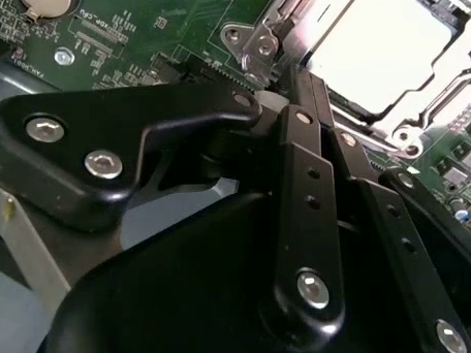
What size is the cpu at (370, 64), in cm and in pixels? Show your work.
Real span: about 4.3 cm
Edge pixels: (345, 97), (418, 4)
Span in the image = sqrt((418 - 345)^2 + (97 - 4)^2) = 118 px
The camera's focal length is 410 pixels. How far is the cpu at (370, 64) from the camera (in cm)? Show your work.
Depth = focal length * real span / span in the image = 410 * 4.3 / 118 = 14.9 cm
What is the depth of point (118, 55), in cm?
16.5
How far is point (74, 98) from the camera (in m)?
0.084
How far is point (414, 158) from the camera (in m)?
0.186
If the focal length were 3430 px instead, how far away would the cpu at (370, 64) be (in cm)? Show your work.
Depth = focal length * real span / span in the image = 3430 * 4.3 / 118 = 125.0 cm
